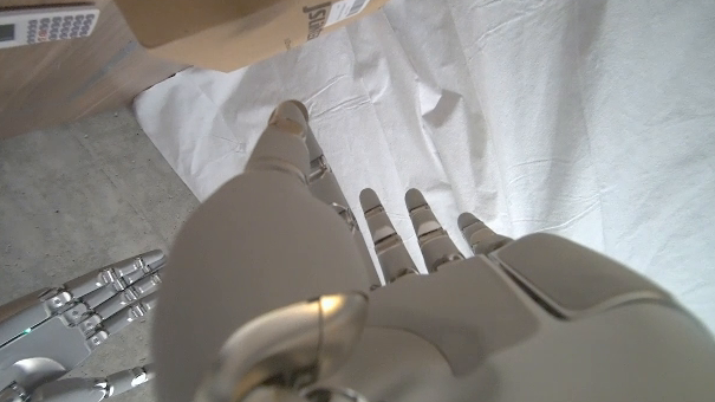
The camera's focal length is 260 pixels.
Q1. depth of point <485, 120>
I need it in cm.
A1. Around 47.8 centimeters.

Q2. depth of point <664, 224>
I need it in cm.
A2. Around 44.6 centimeters.

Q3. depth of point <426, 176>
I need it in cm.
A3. Around 59.5 centimeters.

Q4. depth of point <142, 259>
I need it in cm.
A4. Around 36.1 centimeters.

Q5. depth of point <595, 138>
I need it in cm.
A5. Around 42.5 centimeters.

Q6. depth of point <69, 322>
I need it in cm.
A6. Around 29.5 centimeters.

